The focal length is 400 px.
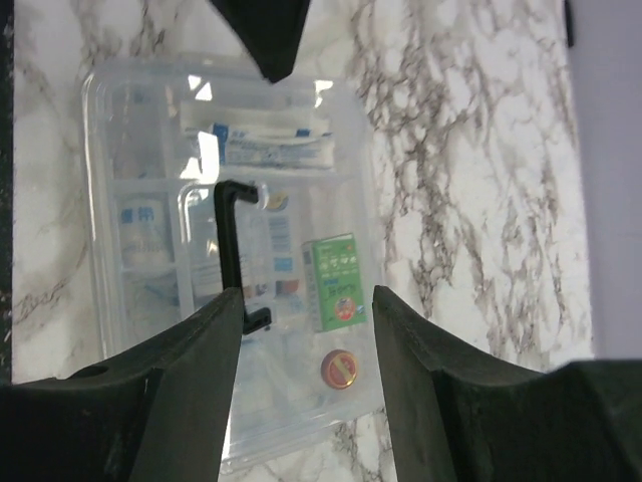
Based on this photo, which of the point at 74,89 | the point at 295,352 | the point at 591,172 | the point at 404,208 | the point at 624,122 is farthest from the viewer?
the point at 591,172

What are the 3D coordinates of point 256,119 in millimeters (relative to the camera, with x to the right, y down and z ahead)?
(-41, -74, 237)

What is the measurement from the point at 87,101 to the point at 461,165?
0.42 meters

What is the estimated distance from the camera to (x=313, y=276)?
0.809 feet

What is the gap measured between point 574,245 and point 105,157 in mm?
627

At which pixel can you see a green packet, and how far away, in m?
(333, 283), 0.252 m

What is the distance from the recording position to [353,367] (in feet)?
0.84

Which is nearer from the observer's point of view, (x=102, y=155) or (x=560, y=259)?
(x=102, y=155)

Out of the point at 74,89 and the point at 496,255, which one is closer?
the point at 74,89

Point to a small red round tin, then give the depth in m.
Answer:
[340,370], 0.251 m

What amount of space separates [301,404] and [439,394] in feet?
0.63

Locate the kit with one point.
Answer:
(131,202)

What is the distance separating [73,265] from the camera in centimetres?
29.4

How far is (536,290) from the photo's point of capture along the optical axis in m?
0.54

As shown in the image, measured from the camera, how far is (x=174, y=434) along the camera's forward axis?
77mm

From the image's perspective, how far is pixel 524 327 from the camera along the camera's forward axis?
0.52m

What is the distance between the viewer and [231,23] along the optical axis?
6.18 inches

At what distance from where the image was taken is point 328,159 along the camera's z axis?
25.9cm

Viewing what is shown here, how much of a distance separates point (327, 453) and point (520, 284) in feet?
1.09

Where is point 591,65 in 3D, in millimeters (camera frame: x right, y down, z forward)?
(418, -277, 608)
